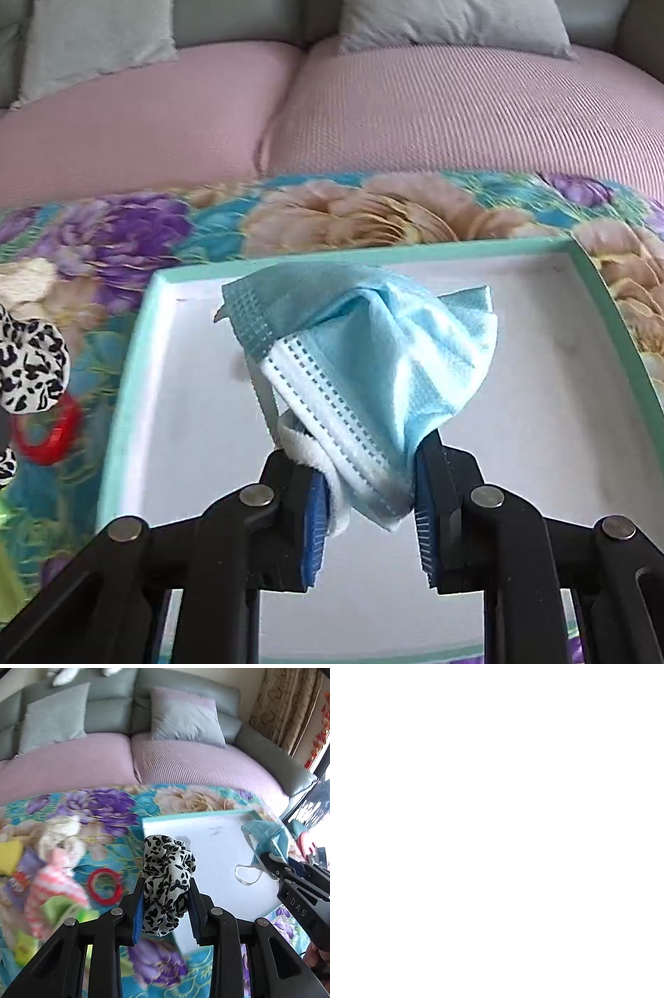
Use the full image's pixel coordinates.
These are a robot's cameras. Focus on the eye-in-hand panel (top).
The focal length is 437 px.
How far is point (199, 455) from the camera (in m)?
0.218
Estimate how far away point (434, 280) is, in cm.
29.1
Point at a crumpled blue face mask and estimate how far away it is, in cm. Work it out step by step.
Location: (373, 358)
Edges: (327, 485), (368, 266)
Size in pixels = sqrt((368 - 327)^2 + (485 - 266)^2) = 223 px
Physical size: about 5.1 cm
Depth = focal length * physical size / size in pixels = 437 * 5.1 / 223 = 10.0 cm
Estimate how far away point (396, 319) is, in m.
0.098
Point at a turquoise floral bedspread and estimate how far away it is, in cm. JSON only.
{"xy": [427, 211], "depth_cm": 34.7}
